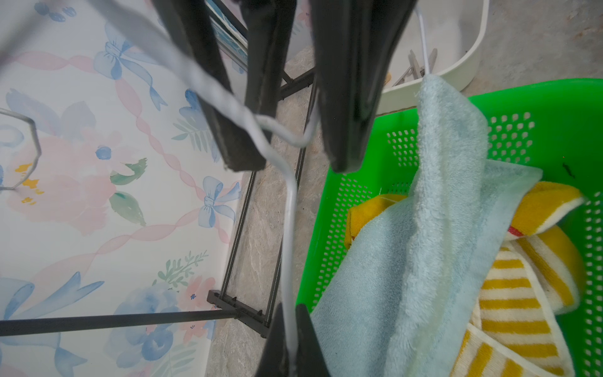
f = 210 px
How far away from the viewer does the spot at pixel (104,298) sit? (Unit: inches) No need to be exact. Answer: About 17in.
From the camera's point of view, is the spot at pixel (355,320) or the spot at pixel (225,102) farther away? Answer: The spot at pixel (355,320).
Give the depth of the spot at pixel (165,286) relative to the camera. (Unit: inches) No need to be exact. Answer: About 20in.
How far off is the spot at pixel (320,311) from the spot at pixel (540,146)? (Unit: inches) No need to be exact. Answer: About 11in.
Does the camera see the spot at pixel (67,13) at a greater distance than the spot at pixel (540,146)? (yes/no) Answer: Yes.
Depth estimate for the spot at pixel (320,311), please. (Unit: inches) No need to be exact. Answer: About 9in.
